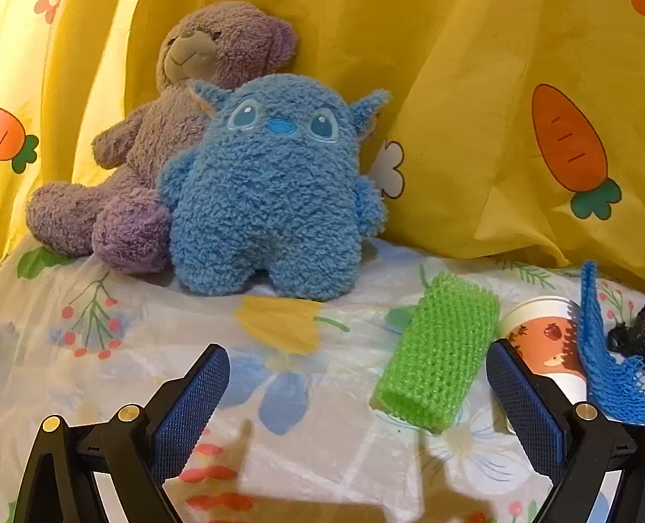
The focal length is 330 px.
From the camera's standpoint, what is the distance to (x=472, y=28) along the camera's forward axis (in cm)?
17.4

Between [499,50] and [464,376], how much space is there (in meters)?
0.233

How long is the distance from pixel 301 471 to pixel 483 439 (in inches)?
4.54

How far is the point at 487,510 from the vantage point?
0.405 feet

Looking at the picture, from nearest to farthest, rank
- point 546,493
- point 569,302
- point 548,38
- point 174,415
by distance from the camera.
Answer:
point 174,415 → point 546,493 → point 569,302 → point 548,38

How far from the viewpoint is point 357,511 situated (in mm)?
132

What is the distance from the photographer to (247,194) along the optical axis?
0.233 meters

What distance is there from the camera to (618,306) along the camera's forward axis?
0.238 m

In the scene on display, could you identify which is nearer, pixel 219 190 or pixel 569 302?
pixel 569 302

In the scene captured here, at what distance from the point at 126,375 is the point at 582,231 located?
1.521 ft

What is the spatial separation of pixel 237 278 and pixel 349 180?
125 millimetres

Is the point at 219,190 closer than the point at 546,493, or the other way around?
the point at 546,493

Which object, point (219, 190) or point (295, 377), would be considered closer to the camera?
point (295, 377)

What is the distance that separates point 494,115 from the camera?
20.0 cm

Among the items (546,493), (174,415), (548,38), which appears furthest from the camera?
(548,38)

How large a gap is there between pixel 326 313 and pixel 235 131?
0.161 m

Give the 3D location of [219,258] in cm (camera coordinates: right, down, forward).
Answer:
(-8.2, -0.3, 24.8)

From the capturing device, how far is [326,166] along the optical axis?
24.6 centimetres

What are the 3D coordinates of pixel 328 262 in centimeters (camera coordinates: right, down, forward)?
(0.5, 0.1, 25.6)

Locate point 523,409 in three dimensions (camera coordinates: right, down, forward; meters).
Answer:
(0.057, 0.044, 0.073)

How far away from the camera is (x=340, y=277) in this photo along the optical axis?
0.859 feet

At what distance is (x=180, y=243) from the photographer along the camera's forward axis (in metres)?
0.244

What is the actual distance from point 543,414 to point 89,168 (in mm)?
565
